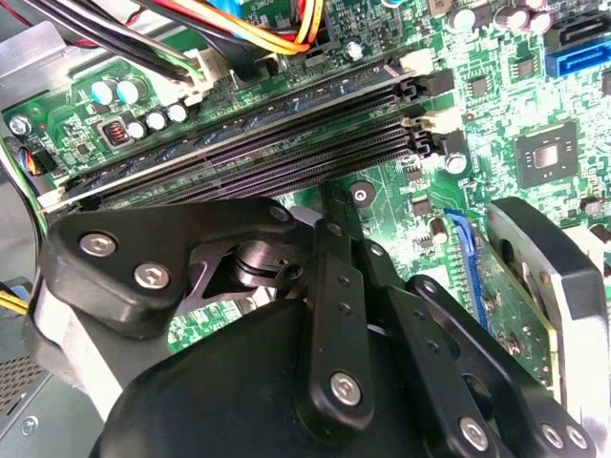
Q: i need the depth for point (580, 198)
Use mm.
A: around 153 mm
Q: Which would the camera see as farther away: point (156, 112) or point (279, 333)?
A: point (156, 112)
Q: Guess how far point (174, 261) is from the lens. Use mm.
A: around 81 mm
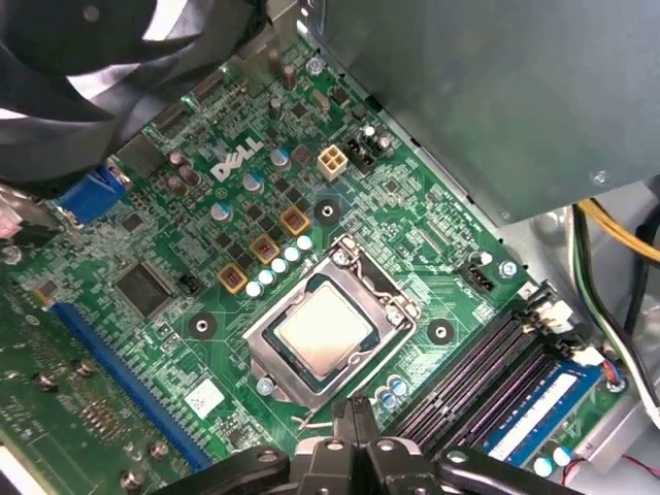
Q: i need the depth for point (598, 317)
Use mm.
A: around 189 mm
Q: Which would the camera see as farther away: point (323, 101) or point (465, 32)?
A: point (323, 101)
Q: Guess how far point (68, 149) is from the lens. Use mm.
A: around 125 mm
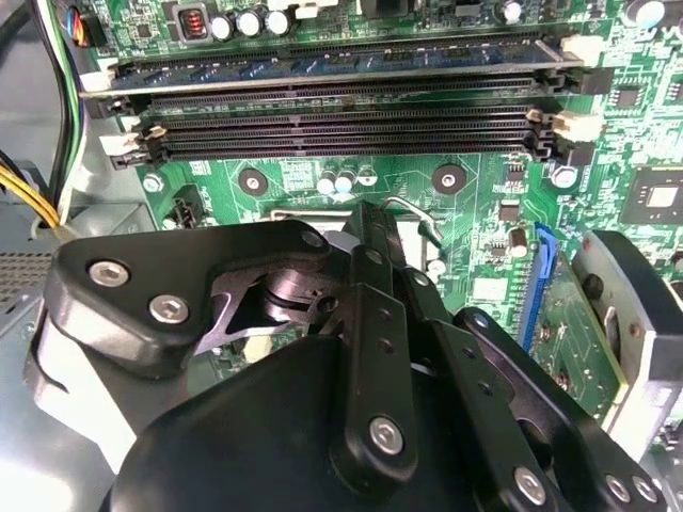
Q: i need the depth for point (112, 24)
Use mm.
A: around 141 mm
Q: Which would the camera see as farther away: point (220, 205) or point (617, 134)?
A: point (220, 205)
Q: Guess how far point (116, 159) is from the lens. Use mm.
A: around 155 mm
